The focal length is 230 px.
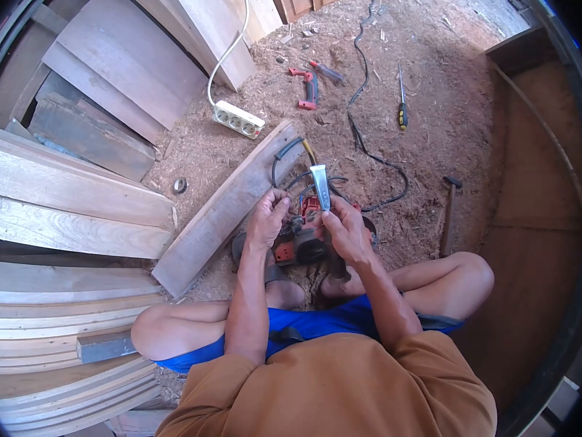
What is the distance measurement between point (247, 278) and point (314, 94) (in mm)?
573

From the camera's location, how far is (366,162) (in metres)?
0.66

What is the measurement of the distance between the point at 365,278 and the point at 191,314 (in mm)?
348

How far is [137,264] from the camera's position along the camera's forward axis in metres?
0.65

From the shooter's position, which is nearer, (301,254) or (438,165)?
(301,254)

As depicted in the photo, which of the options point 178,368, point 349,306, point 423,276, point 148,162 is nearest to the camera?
point 178,368

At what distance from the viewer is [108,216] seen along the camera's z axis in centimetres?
40.9

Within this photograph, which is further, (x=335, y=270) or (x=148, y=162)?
(x=148, y=162)

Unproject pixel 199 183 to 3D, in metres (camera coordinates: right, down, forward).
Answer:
(-0.275, -0.107, 0.632)

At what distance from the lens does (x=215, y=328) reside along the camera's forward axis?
400 millimetres

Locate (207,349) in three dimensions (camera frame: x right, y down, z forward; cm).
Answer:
(-16.0, 25.6, 36.2)

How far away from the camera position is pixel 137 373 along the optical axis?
54.2 centimetres

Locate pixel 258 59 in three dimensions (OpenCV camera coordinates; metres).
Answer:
(-0.105, -0.549, 0.629)

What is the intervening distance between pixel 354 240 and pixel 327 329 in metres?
0.20

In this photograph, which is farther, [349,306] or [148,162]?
[148,162]

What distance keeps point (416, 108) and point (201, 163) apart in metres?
0.79

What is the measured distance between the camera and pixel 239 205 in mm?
558

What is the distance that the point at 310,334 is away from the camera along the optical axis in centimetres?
40.5

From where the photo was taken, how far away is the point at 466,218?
2.042 ft

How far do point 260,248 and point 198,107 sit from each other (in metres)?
0.54

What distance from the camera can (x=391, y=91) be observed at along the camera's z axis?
658mm

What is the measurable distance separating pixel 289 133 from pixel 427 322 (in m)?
0.56

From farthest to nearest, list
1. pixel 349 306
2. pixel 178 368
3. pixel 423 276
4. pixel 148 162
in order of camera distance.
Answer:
pixel 148 162 → pixel 349 306 → pixel 423 276 → pixel 178 368
